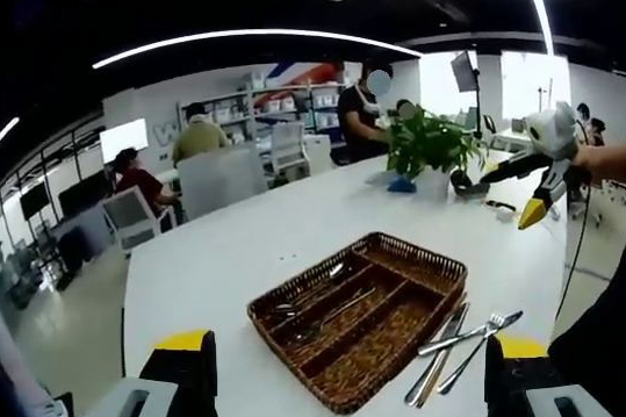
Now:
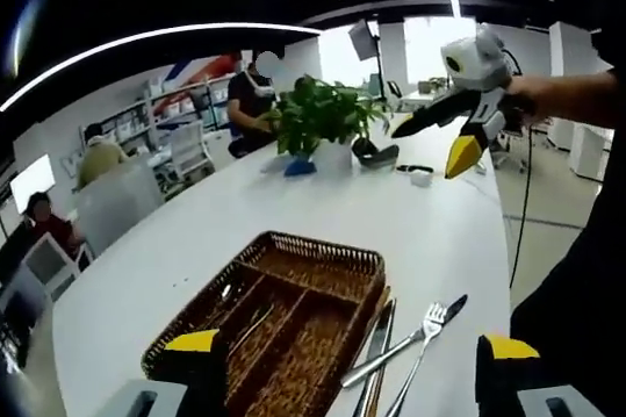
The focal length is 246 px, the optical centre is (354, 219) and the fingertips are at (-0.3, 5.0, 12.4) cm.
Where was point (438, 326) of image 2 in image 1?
[496, 328]
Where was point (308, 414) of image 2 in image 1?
[388, 369]
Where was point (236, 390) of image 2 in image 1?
[333, 342]
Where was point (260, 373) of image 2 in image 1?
[356, 333]
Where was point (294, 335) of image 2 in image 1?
[388, 312]
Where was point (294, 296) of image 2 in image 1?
[395, 283]
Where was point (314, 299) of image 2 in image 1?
[410, 288]
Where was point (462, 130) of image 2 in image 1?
[535, 193]
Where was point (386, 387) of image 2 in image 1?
[449, 362]
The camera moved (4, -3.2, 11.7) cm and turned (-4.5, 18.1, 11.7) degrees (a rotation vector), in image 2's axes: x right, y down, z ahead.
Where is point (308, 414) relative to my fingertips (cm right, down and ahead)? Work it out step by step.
In image 1: (388, 369)
Lens distortion: too large to triangulate
Depth ~ 19.0 cm
Right of the camera ~ -4.7 cm
Down from the camera ~ 19.9 cm
From the fingertips = (right, down, depth) - fingertips = (-4.7, 19.9, 19.0) - (-0.3, 5.0, 12.4) = (-4.4, 14.9, 6.6) cm
Would the fingertips close on that exact spot? no
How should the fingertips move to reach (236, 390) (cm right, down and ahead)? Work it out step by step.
In image 1: (333, 342)
Lens distortion: too large to triangulate
Depth ~ 21.1 cm
Right of the camera ~ -13.8 cm
Down from the camera ~ 20.1 cm
From the fingertips = (right, down, depth) - fingertips = (-13.8, 20.1, 21.1) - (-0.3, 5.0, 12.4) = (-13.5, 15.1, 8.7) cm
Would the fingertips close on that exact spot? no
